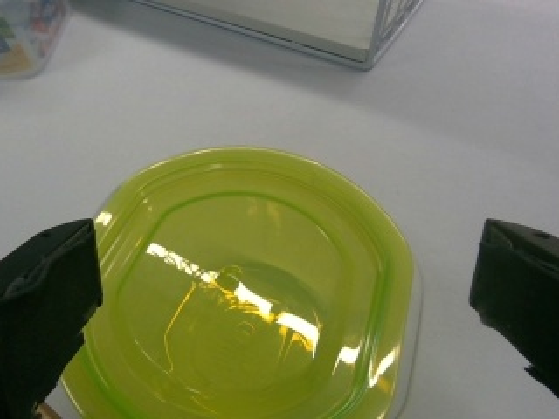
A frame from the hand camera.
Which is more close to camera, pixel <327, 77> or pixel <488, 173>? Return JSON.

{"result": "pixel <488, 173>"}

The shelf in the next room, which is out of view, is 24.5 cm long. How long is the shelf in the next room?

24.5 cm

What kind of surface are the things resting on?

They are on a plain, pale white or grey surface.

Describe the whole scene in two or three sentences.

A container with a see-through yellow-green lid sits on a pale surface between two dark gripper fingers. Bright reflections shine on the lid. Part of a wire-framed object is at the top, and part of a clear container with colourful contents or markings is in the top left corner.

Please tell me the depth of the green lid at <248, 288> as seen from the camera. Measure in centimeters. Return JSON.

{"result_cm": 17.3}

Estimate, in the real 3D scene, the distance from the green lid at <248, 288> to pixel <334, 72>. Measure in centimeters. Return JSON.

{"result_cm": 18.0}

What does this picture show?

It shows a gripper's view of a container with a translucent yellow-green lid, with parts of other objects behind it.

